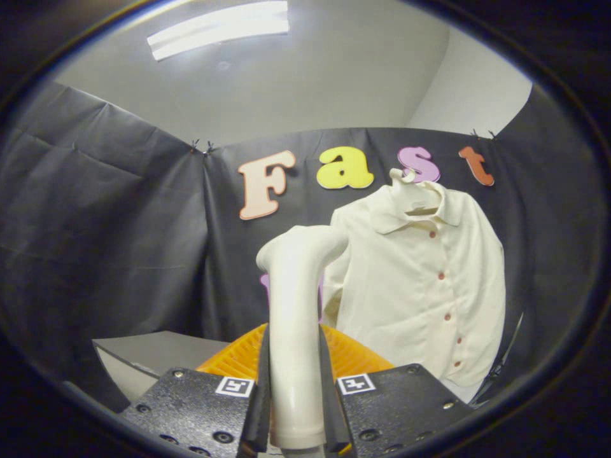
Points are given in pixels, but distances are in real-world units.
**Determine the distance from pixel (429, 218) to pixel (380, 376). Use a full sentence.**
The distance of pixel (429, 218) from pixel (380, 376) is about 41.1 centimetres.

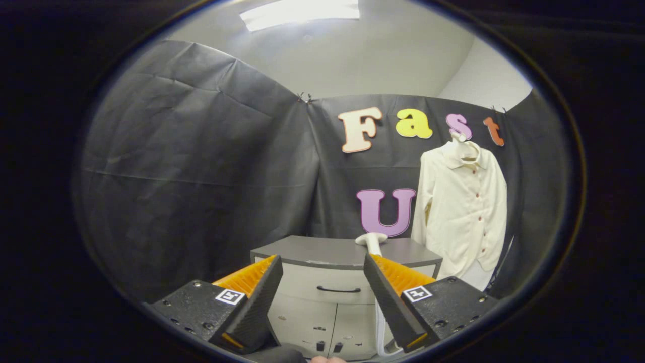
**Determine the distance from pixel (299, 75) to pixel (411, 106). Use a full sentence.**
The distance of pixel (299, 75) from pixel (411, 106) is about 147.8 centimetres.

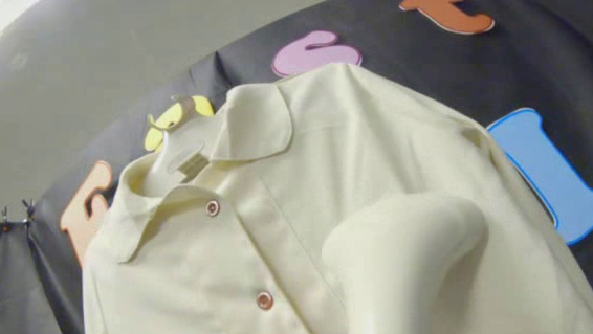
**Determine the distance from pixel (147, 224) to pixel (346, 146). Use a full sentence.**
The distance of pixel (147, 224) from pixel (346, 146) is about 19.6 centimetres.

